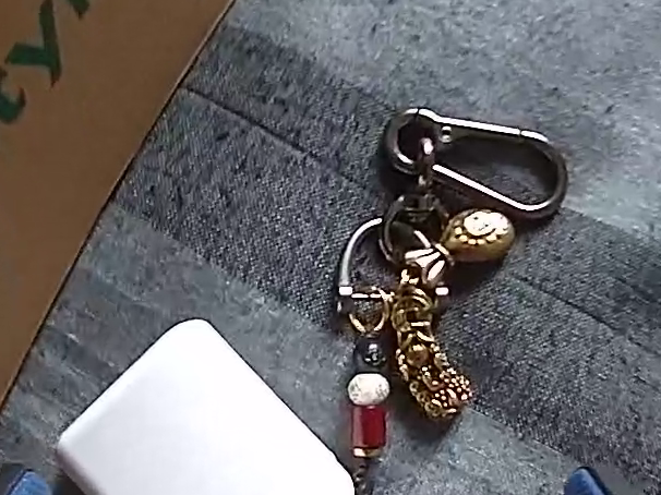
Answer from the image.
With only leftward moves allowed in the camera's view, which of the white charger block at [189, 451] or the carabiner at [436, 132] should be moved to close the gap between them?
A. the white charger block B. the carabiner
B
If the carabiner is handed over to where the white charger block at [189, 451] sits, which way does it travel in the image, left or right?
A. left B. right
A
